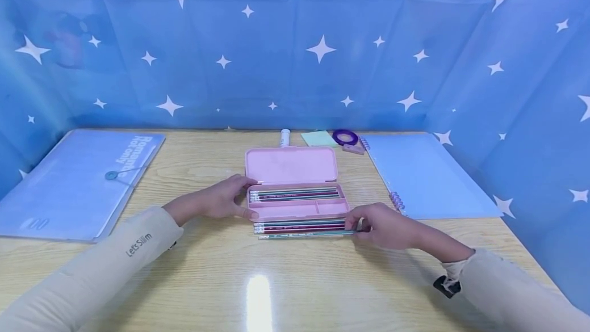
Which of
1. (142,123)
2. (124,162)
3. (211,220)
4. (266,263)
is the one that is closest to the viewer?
(266,263)

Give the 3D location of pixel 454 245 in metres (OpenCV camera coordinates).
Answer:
(0.216, 0.119, 0.393)

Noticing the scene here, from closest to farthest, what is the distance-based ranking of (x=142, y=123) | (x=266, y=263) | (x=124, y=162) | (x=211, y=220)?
1. (x=266, y=263)
2. (x=211, y=220)
3. (x=124, y=162)
4. (x=142, y=123)

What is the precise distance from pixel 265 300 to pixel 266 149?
313 mm

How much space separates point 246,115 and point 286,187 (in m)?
0.248

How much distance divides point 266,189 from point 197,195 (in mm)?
167

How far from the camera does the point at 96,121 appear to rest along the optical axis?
643 mm

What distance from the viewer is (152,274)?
1.395 ft

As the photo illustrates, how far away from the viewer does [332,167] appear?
605 millimetres

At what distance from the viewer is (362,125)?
0.755m

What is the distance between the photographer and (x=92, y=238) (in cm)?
44.8

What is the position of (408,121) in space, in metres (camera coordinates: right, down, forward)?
(0.311, -0.136, 0.761)

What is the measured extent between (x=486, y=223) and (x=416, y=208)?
13.4 centimetres

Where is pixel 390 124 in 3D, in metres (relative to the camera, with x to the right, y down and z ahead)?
(0.262, -0.129, 0.760)

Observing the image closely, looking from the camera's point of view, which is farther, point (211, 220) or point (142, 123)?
point (142, 123)

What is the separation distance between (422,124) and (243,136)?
19.60 inches

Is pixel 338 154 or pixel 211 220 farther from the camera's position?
pixel 338 154

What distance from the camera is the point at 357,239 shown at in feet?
1.588

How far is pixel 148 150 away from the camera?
0.618 meters

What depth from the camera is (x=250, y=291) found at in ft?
1.378

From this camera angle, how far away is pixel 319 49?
0.581 m

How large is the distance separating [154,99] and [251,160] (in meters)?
0.297

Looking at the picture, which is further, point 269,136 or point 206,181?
point 269,136
